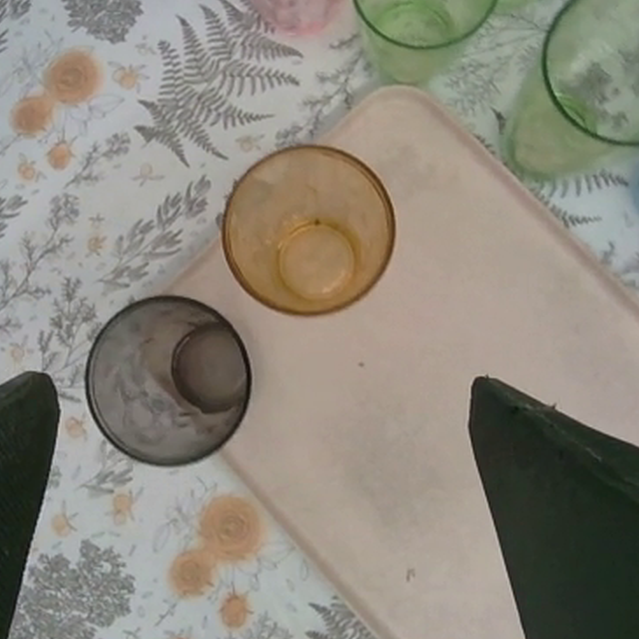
> If I push the flowery table cover @ <28, 153> from its left side, will it move toward the centre or away from the centre of the photo?
toward the centre
> Would a gripper starting at the right edge of the image have less or more risk of hitting the flowery table cover @ <28, 153> than one at the left edge?
less
